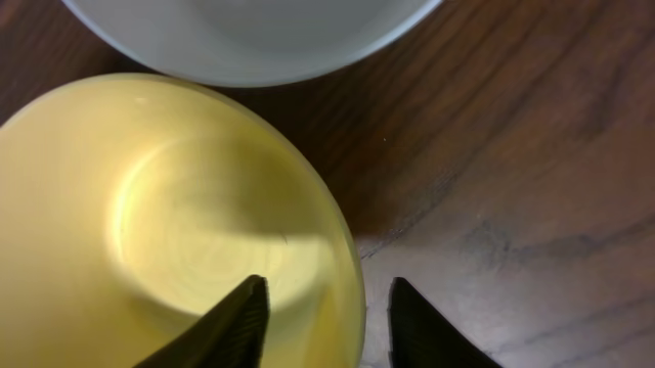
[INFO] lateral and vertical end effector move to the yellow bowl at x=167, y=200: Left: 63mm, up: 10mm.
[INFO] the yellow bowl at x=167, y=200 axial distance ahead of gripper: 45mm.
